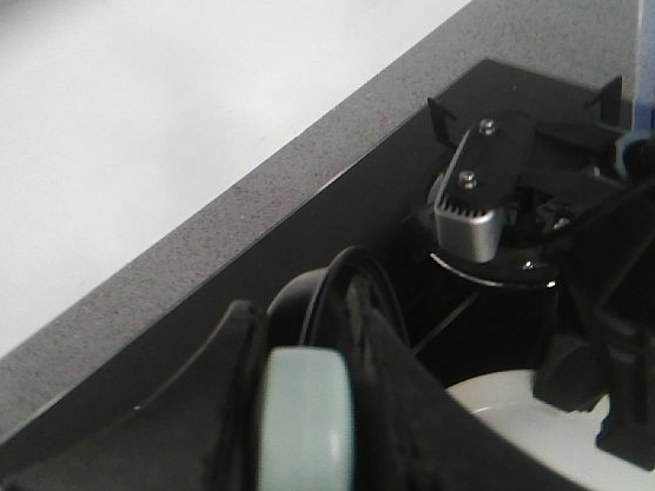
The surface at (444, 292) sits 46.0 cm from the camera.
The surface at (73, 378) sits 51.9 cm from the camera.
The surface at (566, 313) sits 26.6 cm from the camera.
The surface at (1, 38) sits 42.7 cm from the camera.
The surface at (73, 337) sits 55.4 cm from the camera.
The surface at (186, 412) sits 7.7 cm from the camera.
